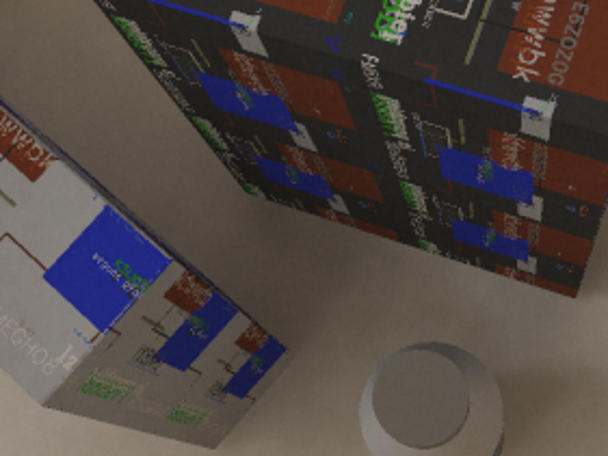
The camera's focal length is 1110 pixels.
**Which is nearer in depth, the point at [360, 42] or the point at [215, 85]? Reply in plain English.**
I'd say the point at [360, 42].

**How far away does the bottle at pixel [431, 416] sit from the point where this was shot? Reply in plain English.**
Roughly 34 centimeters from the viewpoint.

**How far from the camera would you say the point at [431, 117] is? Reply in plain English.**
That's 33 centimeters.

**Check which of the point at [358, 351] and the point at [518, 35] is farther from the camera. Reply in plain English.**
The point at [358, 351].

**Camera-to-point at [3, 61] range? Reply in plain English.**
Roughly 58 centimeters from the viewpoint.

